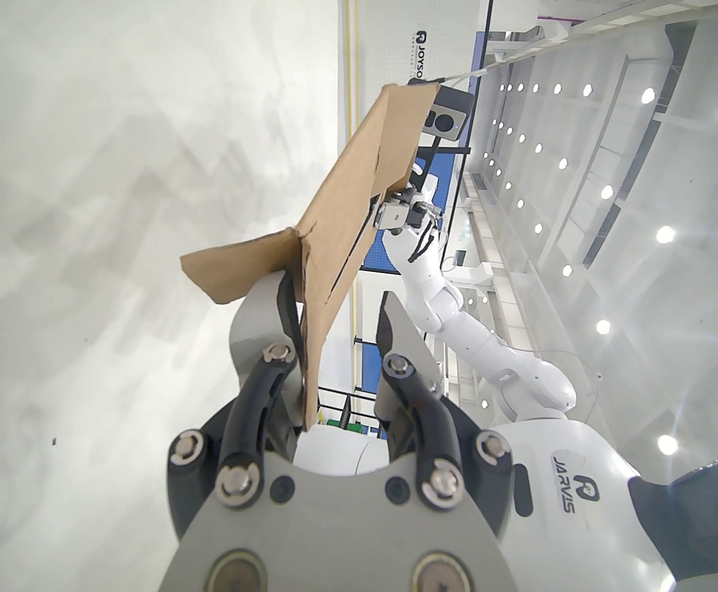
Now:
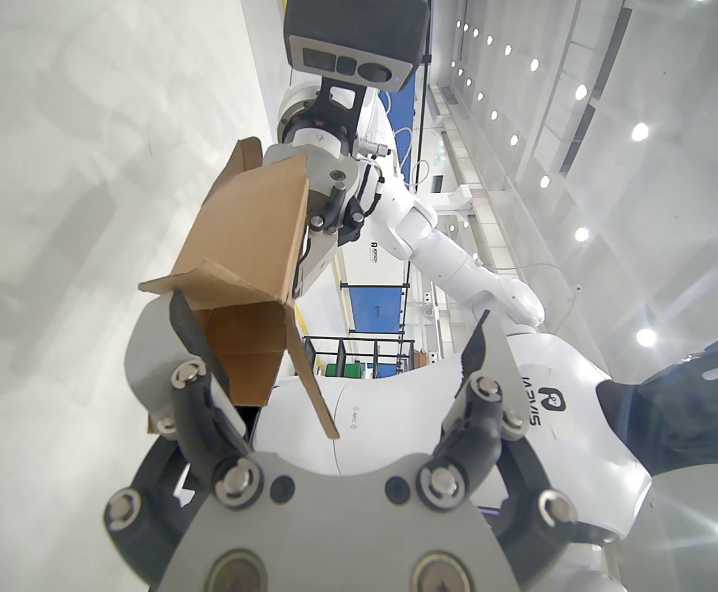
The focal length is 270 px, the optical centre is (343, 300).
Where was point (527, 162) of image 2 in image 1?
[550, 250]
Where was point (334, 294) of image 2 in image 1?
[347, 347]
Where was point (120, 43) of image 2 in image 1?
[256, 114]
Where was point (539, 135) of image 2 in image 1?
[563, 226]
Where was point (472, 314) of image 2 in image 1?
[499, 393]
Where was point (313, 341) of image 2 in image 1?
[320, 391]
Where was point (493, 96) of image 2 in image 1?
[520, 186]
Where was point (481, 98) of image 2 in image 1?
[509, 188]
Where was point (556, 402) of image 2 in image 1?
[591, 492]
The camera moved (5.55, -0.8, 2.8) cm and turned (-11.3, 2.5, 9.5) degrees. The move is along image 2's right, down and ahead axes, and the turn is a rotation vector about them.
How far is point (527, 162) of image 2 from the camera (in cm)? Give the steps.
Match in image 1: (550, 250)
Lens distortion: too large to triangulate
Estimated depth ≈ 434.5 cm
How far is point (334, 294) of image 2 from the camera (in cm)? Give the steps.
Match in image 1: (347, 347)
Lens distortion: small
Corrected for the turn = (347, 347) rotated by (11.3, -2.5, -9.5) degrees = (338, 293)
Parallax in x = 338 − 334 = 4 px, too small to triangulate
Estimated depth ≈ 392.1 cm
